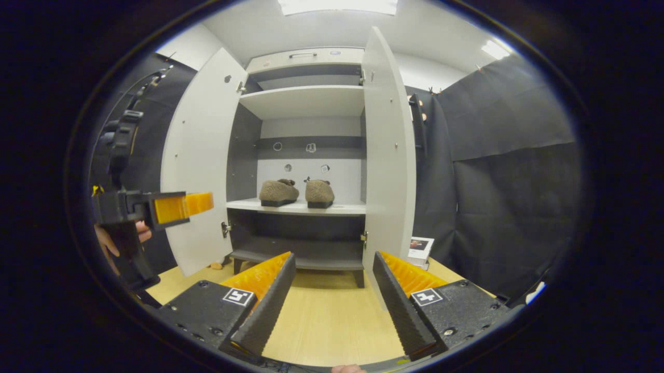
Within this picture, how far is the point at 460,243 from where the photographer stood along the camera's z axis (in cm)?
86.1

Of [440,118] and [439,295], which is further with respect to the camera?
[440,118]

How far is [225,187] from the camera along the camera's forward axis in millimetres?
473

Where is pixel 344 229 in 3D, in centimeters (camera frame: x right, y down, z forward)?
(5.2, 18.9, 68.0)

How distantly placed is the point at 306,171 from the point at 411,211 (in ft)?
1.970

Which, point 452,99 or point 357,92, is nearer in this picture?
point 357,92

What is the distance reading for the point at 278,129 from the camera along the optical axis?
736 millimetres

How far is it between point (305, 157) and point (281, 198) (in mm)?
329

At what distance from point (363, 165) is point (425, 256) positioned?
1.646ft

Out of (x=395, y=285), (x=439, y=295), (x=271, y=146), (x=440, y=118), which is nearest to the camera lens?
(x=439, y=295)

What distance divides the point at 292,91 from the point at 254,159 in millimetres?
397

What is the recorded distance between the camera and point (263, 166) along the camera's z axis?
746mm

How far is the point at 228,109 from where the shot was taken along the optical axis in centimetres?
42.3

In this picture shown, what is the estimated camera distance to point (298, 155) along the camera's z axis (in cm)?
74.6

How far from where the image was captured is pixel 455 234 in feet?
3.012

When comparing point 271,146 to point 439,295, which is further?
point 271,146

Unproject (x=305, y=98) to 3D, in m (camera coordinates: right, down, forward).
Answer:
(-0.102, -0.398, 0.538)

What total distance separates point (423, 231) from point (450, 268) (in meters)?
0.474

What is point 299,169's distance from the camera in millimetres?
750

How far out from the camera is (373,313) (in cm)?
32.0

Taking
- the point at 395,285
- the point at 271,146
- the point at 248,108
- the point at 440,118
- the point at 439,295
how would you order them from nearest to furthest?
the point at 439,295 < the point at 395,285 < the point at 248,108 < the point at 271,146 < the point at 440,118

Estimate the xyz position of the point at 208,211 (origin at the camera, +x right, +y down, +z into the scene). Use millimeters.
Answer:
(-363, 71, 381)

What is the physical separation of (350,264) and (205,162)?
0.542 m
